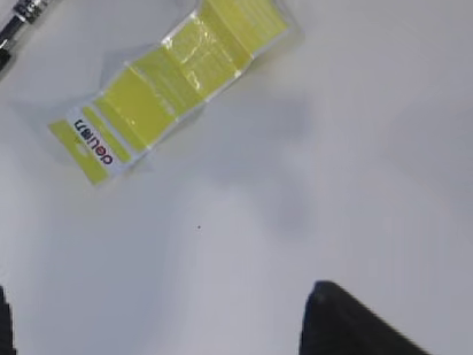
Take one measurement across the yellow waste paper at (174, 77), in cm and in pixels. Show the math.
Real span ≈ 3.5 cm
Endpoints: (152, 50), (199, 107)
Span in the image = √((199 - 152)² + (107 - 50)²) = 74 px
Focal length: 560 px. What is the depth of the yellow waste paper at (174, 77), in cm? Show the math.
Distance = focal length · real span / span in the image = 560 · 3.5 / 74 = 26.5 cm
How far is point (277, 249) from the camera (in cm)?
27.4
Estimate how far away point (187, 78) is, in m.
0.275
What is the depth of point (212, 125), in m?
0.276
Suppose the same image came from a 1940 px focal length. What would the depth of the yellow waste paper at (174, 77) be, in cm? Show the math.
Distance = focal length · real span / span in the image = 1940 · 3.5 / 74 = 91.8 cm
